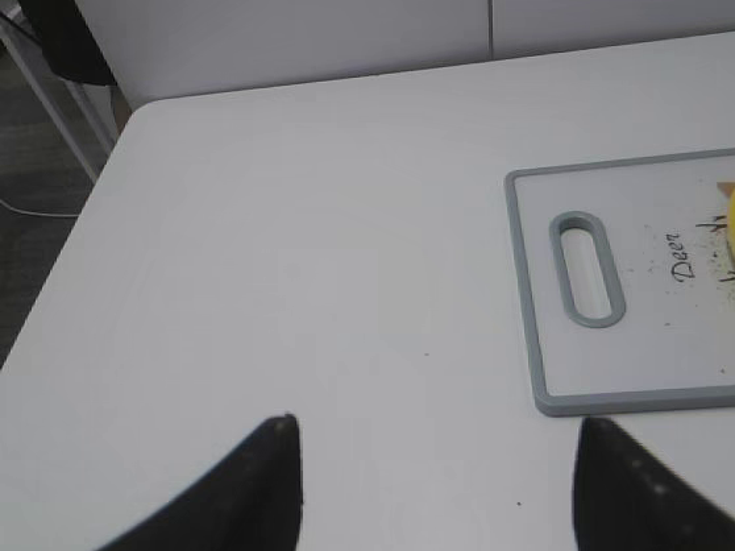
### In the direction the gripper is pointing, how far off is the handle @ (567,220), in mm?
379

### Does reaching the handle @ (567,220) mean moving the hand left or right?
right

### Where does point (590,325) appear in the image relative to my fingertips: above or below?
above

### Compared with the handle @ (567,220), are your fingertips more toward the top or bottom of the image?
bottom

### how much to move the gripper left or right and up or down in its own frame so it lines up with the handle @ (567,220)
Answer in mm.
103 right; 48 down

